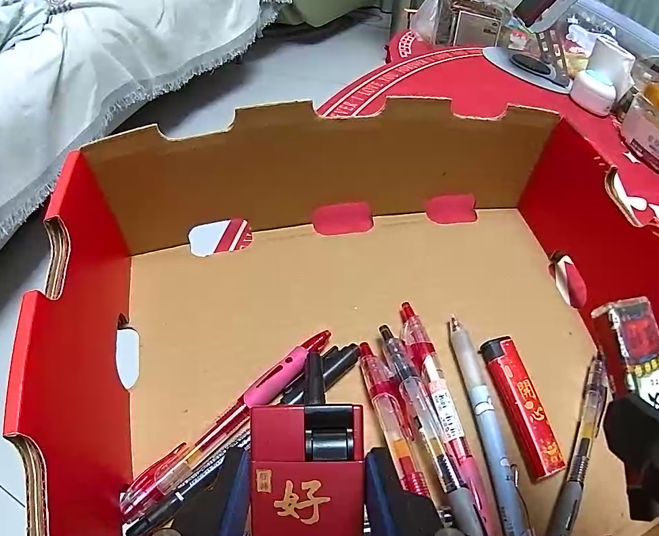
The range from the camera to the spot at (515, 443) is 17.9 centimeters.
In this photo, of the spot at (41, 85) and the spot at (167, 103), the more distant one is the spot at (167, 103).
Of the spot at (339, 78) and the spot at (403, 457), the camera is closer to the spot at (403, 457).
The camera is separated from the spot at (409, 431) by 17.3 centimeters.
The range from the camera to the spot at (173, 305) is 22.2 centimeters.
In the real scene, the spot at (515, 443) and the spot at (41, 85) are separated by 87.8 centimeters, point to point.
